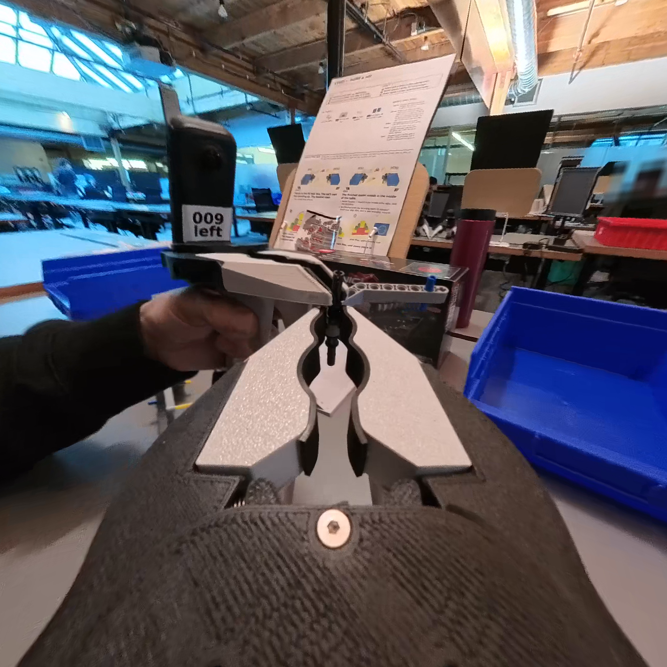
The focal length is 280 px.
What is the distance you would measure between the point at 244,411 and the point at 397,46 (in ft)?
23.313

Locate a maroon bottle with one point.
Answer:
(472, 267)

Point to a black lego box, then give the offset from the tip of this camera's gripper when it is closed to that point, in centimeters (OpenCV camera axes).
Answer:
(397, 314), offset (9.1, -1.3, 24.9)

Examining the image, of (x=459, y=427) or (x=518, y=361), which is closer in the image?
(x=459, y=427)

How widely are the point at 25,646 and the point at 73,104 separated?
7059mm

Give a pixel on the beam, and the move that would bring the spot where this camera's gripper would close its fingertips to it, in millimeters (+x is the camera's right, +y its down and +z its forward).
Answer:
(393,288), offset (35, -12, 12)

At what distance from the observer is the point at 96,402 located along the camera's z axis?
226 mm

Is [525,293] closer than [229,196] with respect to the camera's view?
No

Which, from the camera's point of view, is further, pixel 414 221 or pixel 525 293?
pixel 414 221

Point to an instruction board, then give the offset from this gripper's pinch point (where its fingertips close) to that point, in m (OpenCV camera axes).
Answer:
[375,144], offset (0.084, -0.362, 0.405)

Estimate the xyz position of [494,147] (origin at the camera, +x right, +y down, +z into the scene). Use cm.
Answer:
(76.6, -88.7, 133.1)

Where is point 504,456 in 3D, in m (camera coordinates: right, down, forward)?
(0.040, 0.029, 0.066)

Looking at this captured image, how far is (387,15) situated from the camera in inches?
167.10

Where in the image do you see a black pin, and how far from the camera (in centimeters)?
(331, 339), 14.0 centimeters

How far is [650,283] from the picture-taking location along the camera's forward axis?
1436 mm

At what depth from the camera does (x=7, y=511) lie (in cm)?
22.3

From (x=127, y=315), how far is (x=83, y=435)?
0.376 ft

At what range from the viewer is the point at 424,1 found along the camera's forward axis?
3944mm

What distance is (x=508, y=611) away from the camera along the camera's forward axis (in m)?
0.041

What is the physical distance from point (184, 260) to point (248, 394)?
0.379 ft

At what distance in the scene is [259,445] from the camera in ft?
0.222

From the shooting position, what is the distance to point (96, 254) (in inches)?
24.42
